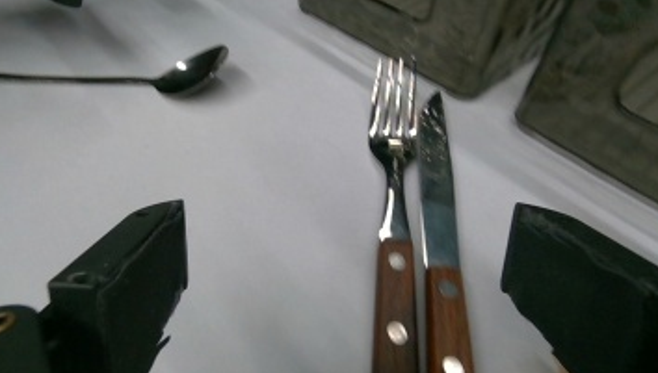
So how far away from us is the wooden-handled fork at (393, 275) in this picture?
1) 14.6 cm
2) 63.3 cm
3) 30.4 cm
1) 14.6 cm
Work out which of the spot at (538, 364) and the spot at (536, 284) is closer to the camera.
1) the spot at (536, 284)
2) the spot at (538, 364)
1) the spot at (536, 284)
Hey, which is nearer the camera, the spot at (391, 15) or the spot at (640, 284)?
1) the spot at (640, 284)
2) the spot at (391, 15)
1) the spot at (640, 284)
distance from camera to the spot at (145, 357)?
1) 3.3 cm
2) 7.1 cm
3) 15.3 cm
2) 7.1 cm
